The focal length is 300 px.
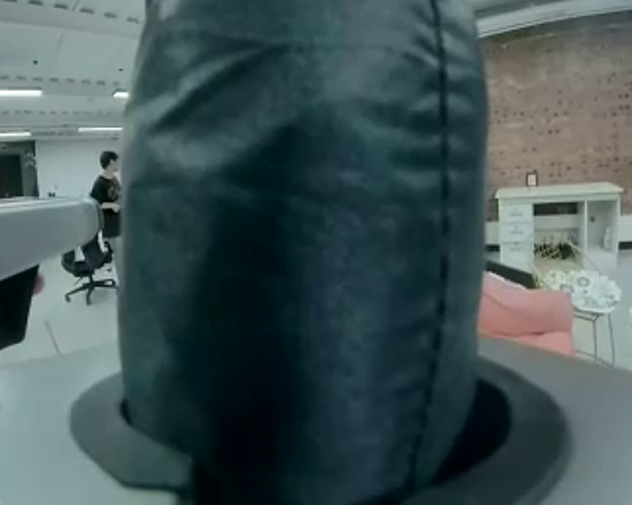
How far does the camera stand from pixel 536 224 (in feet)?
8.659

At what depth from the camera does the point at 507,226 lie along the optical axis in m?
2.503

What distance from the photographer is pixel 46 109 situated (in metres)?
3.468

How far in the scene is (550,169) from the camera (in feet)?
8.229

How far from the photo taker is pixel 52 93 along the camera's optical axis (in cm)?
272.2

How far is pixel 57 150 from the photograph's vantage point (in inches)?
165.18

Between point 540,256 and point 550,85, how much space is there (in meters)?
1.773

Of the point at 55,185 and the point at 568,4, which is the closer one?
the point at 568,4

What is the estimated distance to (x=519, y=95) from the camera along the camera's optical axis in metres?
2.409

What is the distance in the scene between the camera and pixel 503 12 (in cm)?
203.5

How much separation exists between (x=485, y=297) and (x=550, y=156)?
8.108ft

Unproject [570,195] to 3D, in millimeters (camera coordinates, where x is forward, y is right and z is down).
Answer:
(2091, 2222, -373)

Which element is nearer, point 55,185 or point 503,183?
point 503,183

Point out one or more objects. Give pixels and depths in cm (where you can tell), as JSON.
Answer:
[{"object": "black fabric-sleeved folded umbrella", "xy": [305, 169]}, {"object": "pink sofa", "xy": [534, 317], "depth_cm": 99.9}, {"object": "red brick wall", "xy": [570, 101], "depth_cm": 214.9}]

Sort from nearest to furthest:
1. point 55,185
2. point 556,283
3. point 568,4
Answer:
point 556,283
point 568,4
point 55,185

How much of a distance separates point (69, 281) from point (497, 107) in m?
5.511

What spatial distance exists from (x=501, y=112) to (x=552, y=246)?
1508 mm

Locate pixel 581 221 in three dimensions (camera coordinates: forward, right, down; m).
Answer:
(2.290, 2.548, -0.155)
